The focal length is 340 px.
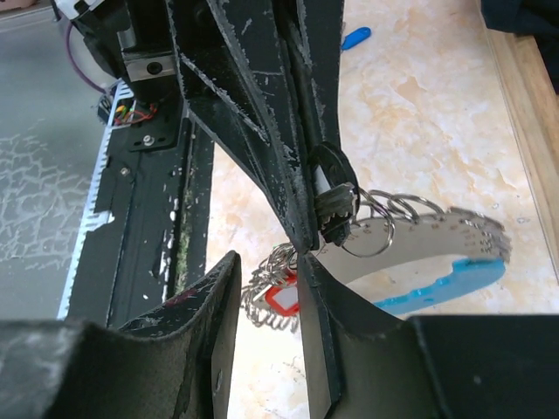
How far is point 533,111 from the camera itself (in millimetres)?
307

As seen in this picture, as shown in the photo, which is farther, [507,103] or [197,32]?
[507,103]

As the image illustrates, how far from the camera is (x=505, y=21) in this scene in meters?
0.324

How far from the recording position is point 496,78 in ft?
1.244

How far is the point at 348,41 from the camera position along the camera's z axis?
45.1 cm

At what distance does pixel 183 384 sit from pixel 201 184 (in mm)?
376

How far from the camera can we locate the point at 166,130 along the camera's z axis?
44.8 cm

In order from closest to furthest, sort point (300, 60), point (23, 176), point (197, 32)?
1. point (300, 60)
2. point (197, 32)
3. point (23, 176)

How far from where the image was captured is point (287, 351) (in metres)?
0.308

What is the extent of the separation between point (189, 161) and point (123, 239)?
126 millimetres

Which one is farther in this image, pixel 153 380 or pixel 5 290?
pixel 5 290

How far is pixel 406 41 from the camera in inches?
17.05

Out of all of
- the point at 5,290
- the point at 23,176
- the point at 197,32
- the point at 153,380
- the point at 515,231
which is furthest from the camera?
the point at 23,176

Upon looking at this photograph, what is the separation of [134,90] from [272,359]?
0.376 meters

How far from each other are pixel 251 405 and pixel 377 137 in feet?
0.978

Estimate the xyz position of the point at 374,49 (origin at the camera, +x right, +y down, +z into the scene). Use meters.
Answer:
(0.123, -0.211, 0.439)

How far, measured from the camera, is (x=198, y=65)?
114 mm

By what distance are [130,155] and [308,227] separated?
16.17 inches

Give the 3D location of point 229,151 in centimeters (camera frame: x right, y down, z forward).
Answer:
(-1.8, -2.3, 12.7)

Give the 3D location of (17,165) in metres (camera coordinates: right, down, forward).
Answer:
(-0.379, -0.068, 0.490)

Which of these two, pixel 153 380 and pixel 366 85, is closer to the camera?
pixel 153 380

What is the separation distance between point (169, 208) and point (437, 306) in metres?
0.300

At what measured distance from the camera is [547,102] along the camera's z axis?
0.297 metres
